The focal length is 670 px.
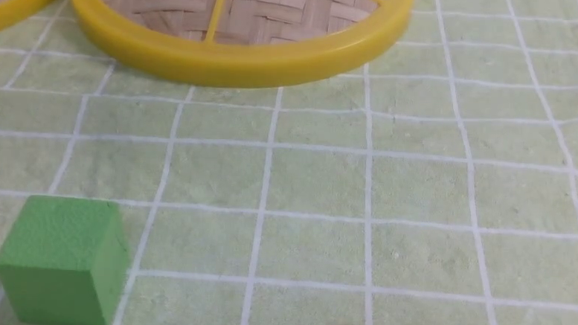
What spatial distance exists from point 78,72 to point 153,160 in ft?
0.312

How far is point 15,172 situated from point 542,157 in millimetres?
260

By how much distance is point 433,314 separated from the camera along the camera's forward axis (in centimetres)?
26.7

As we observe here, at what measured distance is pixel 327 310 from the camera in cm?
26.7

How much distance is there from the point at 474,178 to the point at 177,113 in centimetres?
15.6

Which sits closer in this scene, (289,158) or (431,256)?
(431,256)

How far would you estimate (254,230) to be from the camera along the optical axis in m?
0.299

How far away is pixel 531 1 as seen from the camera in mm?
475

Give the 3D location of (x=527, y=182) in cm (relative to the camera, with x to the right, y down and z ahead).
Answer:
(11.6, 1.0, 32.8)

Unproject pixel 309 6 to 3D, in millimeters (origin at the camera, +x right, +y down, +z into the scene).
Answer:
(12, -93, 410)

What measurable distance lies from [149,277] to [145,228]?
0.093 ft

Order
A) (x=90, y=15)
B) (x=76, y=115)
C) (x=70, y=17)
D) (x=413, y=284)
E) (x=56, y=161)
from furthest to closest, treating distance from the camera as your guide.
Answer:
(x=70, y=17), (x=90, y=15), (x=76, y=115), (x=56, y=161), (x=413, y=284)

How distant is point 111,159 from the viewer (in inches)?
13.12

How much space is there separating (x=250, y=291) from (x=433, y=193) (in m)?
0.104

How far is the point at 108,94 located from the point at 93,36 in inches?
2.15

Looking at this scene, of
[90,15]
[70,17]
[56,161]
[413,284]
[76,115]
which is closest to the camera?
[413,284]

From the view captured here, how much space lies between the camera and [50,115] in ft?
1.171

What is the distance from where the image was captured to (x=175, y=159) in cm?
33.3

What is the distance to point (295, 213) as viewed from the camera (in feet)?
1.012

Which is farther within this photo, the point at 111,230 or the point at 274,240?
the point at 274,240

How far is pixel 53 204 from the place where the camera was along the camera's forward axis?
0.258 metres

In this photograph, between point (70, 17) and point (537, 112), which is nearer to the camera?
point (537, 112)

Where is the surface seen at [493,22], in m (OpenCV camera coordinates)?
(0.134, -0.091, 0.450)
